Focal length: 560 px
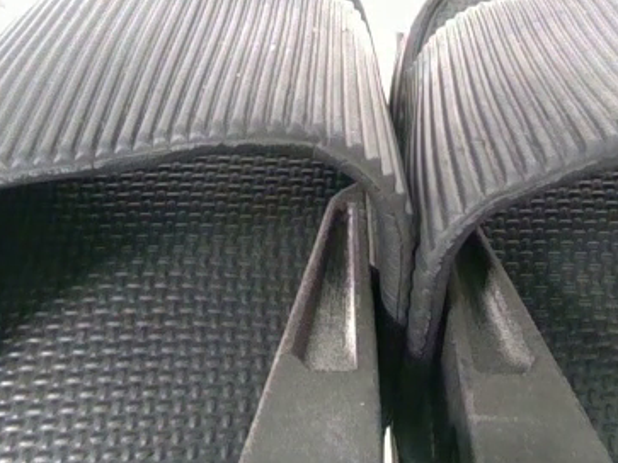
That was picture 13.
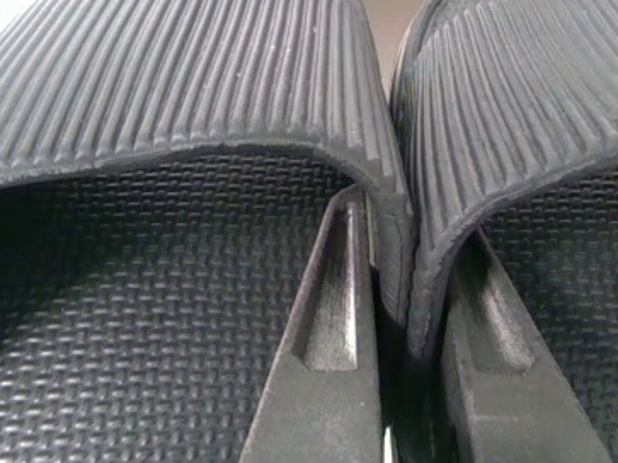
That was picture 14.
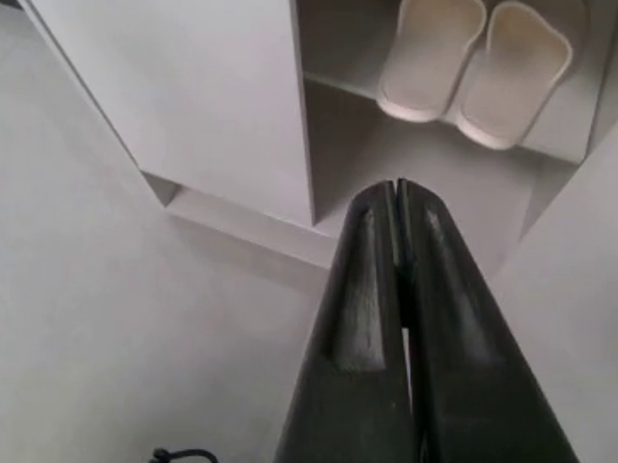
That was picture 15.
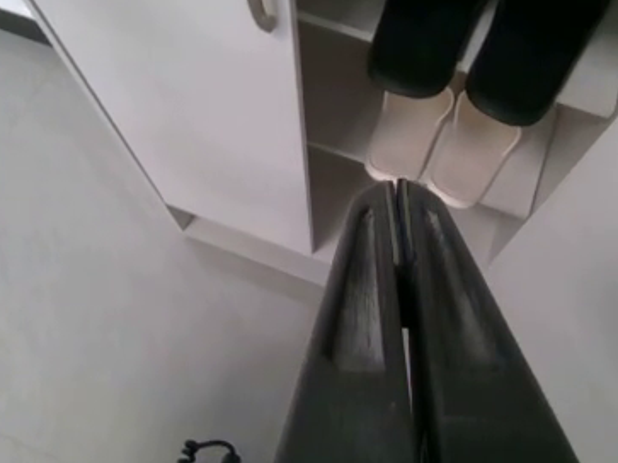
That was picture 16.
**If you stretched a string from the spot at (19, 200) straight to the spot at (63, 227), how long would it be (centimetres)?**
10.4

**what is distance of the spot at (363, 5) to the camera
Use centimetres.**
49.5

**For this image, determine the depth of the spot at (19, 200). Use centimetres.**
102.1

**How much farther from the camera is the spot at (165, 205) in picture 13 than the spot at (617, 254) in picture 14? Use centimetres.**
2.4

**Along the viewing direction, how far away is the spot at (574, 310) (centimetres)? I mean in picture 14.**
12.7

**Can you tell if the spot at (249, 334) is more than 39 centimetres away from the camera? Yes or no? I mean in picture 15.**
Yes.

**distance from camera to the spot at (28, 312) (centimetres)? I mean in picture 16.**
94.3

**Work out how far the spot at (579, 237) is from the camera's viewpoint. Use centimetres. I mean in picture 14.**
13.2

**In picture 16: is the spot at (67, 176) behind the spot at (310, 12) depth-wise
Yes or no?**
Yes.

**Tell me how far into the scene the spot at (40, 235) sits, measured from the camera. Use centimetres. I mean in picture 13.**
15.2

